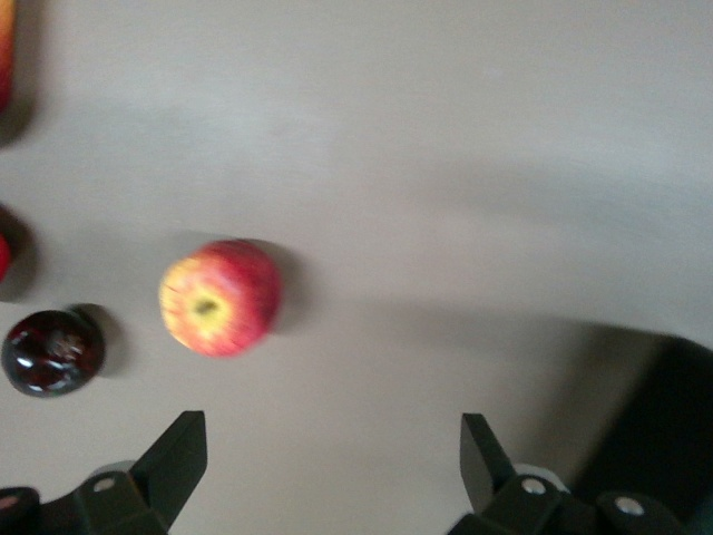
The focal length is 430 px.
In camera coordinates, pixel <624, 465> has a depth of 28.9 cm.
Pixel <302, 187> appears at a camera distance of 29.1 cm.
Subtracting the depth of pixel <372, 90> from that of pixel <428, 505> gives 7.8 cm.
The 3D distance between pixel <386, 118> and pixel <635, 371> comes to 25.1 cm.
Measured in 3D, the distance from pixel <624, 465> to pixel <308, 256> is 25.7 cm.
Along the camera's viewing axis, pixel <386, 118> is 27.6 cm out.
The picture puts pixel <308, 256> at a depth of 30.4 cm.
